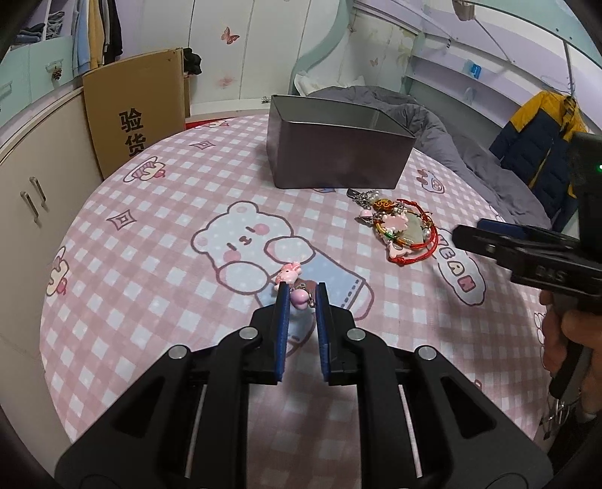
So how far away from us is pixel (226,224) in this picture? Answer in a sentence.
It's about 0.176 m away.
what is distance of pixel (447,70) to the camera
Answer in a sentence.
It's roughly 1.320 m from the lens.
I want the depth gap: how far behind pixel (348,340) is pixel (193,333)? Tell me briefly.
Roughly 0.038 m.
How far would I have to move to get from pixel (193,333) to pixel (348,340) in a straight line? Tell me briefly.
Around 0.090 m.
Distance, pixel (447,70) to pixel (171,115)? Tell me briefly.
Estimated: 2.063 m.
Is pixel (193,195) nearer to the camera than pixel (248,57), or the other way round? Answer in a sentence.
It looks like pixel (193,195) is nearer.
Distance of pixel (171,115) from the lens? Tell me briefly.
0.777 m, roughly.
